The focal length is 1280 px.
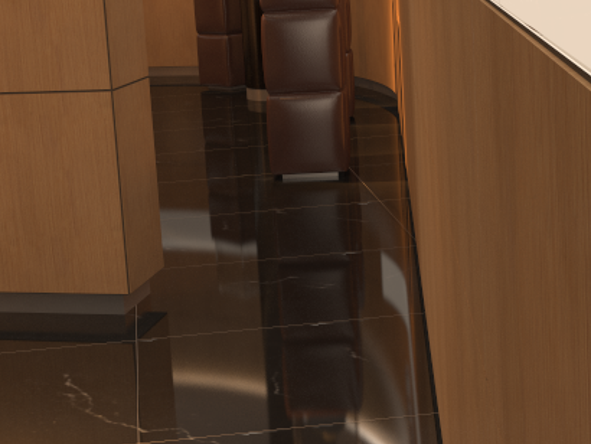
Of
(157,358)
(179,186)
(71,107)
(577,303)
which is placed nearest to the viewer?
(577,303)

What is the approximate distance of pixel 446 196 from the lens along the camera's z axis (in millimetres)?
2613

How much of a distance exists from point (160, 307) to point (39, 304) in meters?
0.51

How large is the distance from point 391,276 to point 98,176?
1.36 m

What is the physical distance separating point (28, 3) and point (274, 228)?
2.03m

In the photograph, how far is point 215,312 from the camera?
205 inches

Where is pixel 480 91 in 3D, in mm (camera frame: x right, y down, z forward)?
(226, -160, 1559)

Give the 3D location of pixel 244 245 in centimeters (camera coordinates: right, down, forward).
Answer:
(-25, 11, 622)

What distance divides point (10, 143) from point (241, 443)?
185 cm

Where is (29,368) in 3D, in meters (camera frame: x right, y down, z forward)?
(-0.97, 0.53, 4.68)

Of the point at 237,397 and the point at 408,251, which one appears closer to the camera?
the point at 237,397

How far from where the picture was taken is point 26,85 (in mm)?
5047

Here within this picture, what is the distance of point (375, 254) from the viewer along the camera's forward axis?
592cm

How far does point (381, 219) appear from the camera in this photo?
6.57 m

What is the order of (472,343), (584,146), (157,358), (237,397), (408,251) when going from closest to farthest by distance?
1. (584,146)
2. (472,343)
3. (237,397)
4. (157,358)
5. (408,251)

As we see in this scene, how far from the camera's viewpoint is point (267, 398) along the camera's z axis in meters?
4.26

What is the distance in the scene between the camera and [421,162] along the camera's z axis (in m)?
4.22

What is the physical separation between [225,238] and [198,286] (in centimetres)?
82

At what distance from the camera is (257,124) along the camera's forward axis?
9.79 meters

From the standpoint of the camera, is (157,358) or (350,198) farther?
(350,198)

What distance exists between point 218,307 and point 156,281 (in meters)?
0.53

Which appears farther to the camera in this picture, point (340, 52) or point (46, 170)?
point (340, 52)

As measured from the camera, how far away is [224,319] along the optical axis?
5.11 metres
